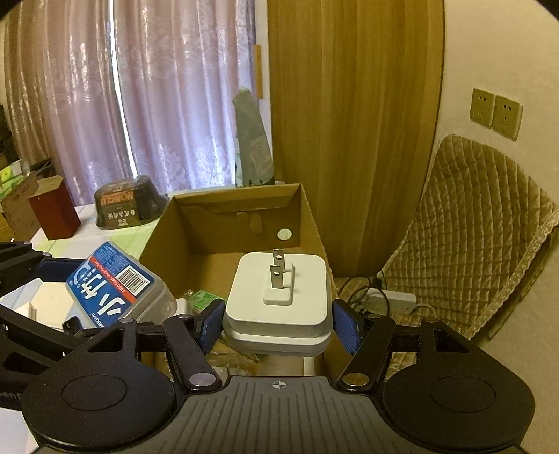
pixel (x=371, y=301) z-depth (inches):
27.9
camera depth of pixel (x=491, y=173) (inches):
16.3
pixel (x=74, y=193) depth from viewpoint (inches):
55.4
